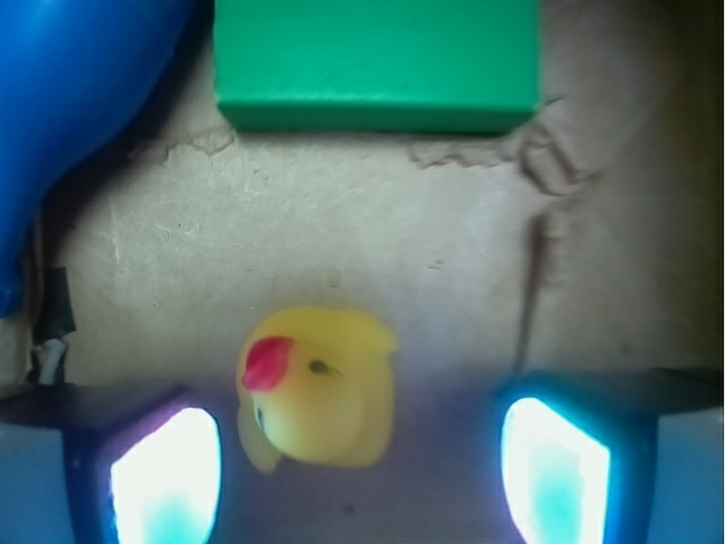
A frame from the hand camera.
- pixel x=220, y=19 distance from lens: 0.07 m
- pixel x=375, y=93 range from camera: 0.07 m
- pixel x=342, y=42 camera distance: 0.07 m
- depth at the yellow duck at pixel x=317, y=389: 0.08 m
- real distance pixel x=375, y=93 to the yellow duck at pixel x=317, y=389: 0.06 m
